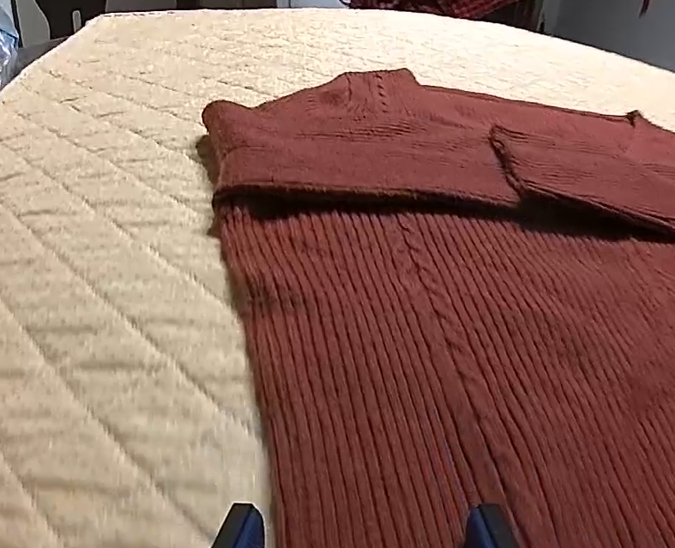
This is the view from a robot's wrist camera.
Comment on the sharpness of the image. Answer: The image is a little soft and grainy, though the main textures can still be made out.
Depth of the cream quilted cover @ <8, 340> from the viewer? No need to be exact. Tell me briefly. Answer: 16 cm, roughly.
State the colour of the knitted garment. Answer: It is a reddish-brown, rusty colour.
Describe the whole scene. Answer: A ribbed, reddish-brown knitted garment lies flat on a cream quilted surface, with its sleeves folded across it. Two dark gripper tips show at the bottom edge of the view. Some partly visible items, including red patterned fabric, are in the background at the top.
